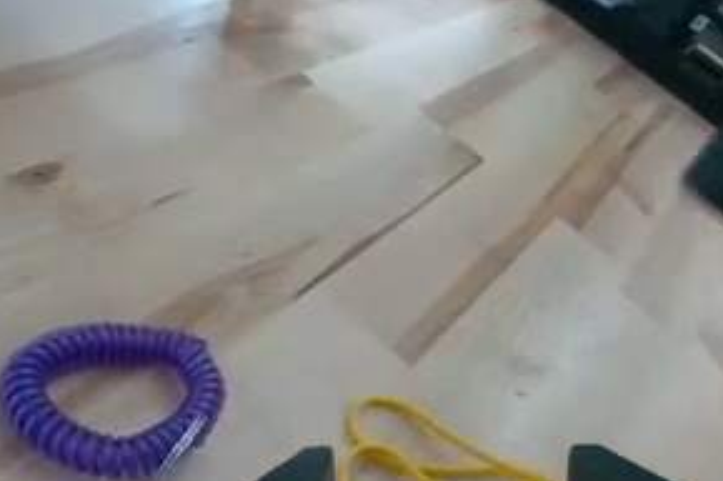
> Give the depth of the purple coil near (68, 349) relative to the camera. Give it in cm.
Close to 20.8 cm.
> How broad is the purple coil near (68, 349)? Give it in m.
Around 0.052 m, I'd say.
